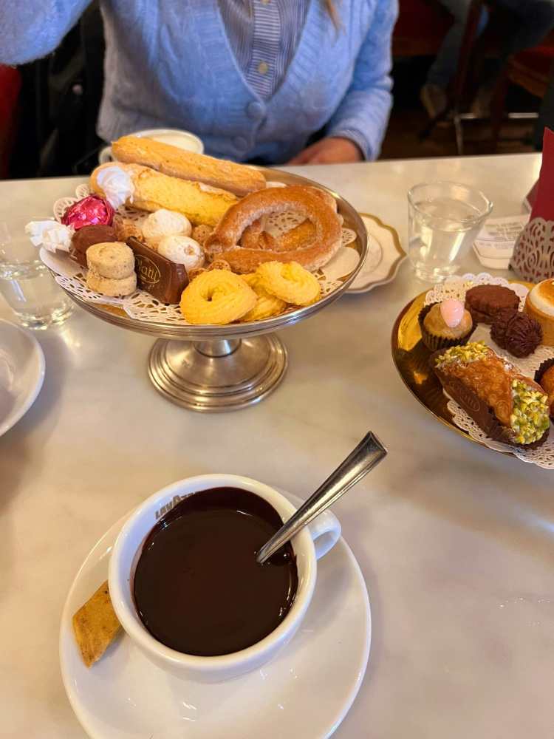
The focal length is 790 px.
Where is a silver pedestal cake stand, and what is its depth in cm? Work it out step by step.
Position in the image: (229, 346)
Edge pixels: (158, 391), (366, 240)
Span in the image = √((366 − 158)² + (391 − 240)²) = 257 px
Physical span ≈ 18.0 cm
Depth = focal length × physical span / span in the image = 790 × 18.0 / 257 = 55.3 cm
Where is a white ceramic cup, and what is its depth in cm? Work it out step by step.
Position in the image: (241, 658)
Edge pixels: (115, 607), (334, 543)
Span in the image = √((334 − 115)² + (607 − 543)²) = 228 px
Physical span ≈ 11.4 cm
Depth = focal length × physical span / span in the image = 790 × 11.4 / 228 = 39.5 cm
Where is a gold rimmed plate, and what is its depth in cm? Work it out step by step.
Position in the image: (420, 367)
Edge pixels: (401, 311), (481, 445)
Span in the image = √((481 − 401)² + (445 − 311)²) = 156 px
Physical span ≈ 10.8 cm
Depth = focal length × physical span / span in the image = 790 × 10.8 / 156 = 54.7 cm
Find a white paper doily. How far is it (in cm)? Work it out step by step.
Position in the image: (139, 297)
Edge pixels: (46, 266), (354, 239)
Span in the image = √((354 − 46)² + (266 − 239)²) = 309 px
Physical span ≈ 19.6 cm
Depth = focal length × physical span / span in the image = 790 × 19.6 / 309 = 50.1 cm
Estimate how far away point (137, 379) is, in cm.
56.5
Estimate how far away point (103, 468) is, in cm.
50.7
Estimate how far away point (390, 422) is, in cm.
54.4
